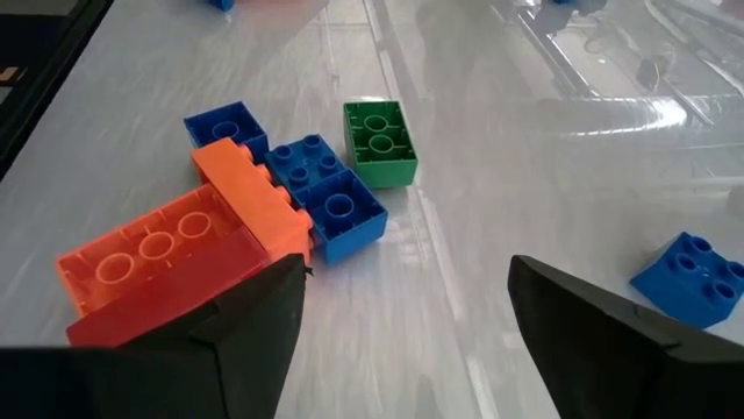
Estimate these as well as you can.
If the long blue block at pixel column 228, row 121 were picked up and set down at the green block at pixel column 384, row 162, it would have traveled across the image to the right.
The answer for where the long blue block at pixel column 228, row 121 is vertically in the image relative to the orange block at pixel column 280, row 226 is up.
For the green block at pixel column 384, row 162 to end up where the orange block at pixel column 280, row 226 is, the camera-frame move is 4.2cm to the left, 3.0cm down and 3.8cm back.
